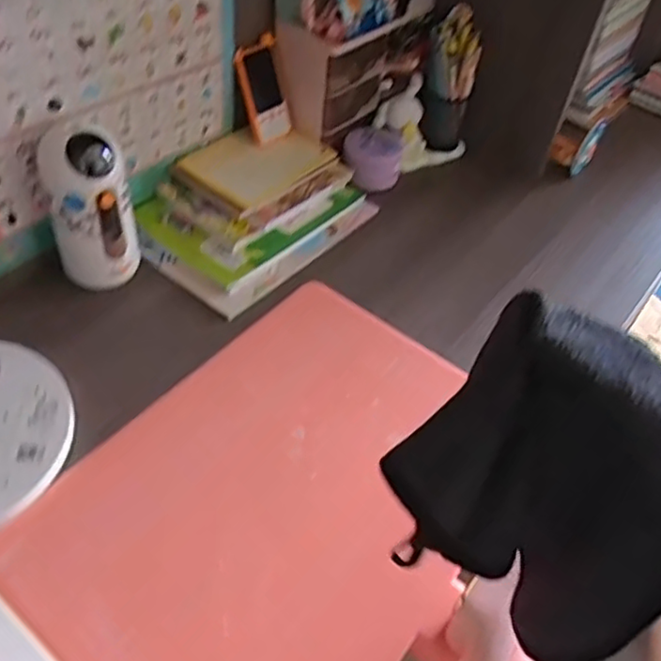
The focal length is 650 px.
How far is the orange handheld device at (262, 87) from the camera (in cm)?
85.3
